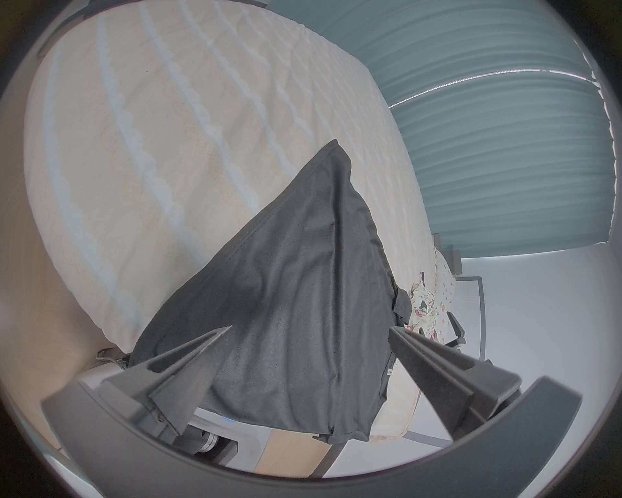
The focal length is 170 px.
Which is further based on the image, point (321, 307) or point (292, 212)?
point (321, 307)

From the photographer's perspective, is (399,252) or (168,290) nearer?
(168,290)

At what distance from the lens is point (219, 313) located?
132 millimetres

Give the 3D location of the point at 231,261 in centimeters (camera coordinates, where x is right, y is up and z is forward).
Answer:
(-7.3, -1.2, 14.7)

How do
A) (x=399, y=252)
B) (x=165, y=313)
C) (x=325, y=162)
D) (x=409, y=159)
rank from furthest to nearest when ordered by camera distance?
(x=409, y=159) > (x=399, y=252) > (x=325, y=162) > (x=165, y=313)

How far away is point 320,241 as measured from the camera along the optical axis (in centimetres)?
23.2

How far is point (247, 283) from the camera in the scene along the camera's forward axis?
15.2 cm

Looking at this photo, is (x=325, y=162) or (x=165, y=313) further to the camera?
(x=325, y=162)

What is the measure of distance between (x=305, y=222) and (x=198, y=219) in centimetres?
12.4

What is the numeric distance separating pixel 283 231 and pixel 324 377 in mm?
220

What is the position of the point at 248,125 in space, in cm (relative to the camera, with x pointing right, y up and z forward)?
(-7.3, 14.6, 16.6)

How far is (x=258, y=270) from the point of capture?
0.161m

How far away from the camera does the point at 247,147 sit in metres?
0.166

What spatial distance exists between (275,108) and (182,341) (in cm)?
29.7

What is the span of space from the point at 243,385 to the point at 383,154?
26.54 inches

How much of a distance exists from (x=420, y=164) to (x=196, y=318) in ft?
5.675

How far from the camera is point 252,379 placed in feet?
0.471

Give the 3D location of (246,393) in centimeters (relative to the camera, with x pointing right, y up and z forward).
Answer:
(-6.8, -15.4, 13.7)

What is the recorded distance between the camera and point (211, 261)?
0.449ft

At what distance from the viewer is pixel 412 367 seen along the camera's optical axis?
2.45 inches

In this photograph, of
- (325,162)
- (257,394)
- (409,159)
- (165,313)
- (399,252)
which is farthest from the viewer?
(409,159)

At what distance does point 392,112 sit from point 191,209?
161.6cm

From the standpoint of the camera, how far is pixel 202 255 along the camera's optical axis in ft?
0.434
